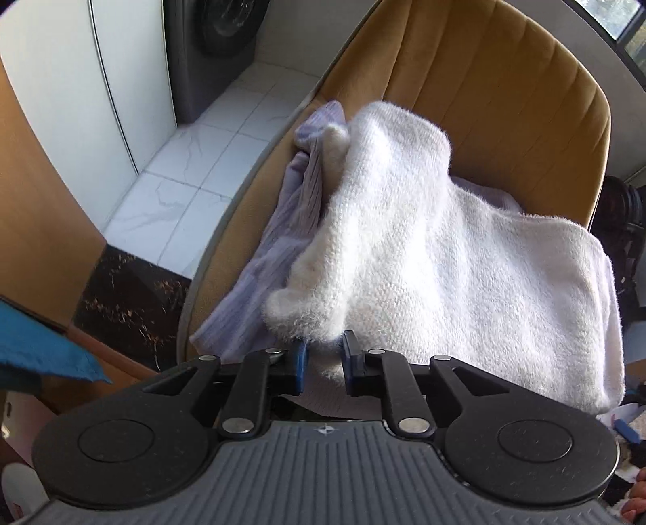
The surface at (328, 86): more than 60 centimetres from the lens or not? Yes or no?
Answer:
No
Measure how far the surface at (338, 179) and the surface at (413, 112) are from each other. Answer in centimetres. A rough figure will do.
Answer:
The distance of the surface at (338, 179) from the surface at (413, 112) is about 23 centimetres.
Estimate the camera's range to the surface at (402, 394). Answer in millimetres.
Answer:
In this image, the depth of the surface at (402, 394) is roughly 73 millimetres.
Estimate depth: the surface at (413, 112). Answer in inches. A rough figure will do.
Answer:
The depth of the surface at (413, 112) is 14 inches.
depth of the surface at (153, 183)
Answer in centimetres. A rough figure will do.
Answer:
The surface at (153, 183) appears at a camera distance of 87 centimetres.
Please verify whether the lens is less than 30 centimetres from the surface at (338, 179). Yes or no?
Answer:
Yes
